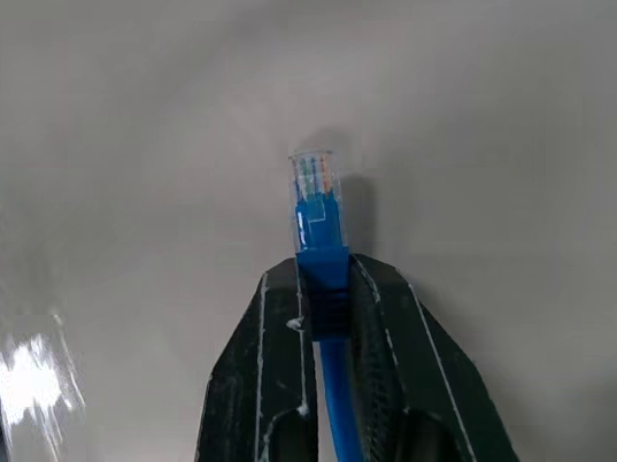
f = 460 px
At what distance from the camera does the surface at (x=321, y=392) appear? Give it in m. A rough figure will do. About 0.10m
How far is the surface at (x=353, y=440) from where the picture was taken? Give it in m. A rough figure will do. About 0.09m
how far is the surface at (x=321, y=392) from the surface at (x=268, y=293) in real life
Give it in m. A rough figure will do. About 0.03m
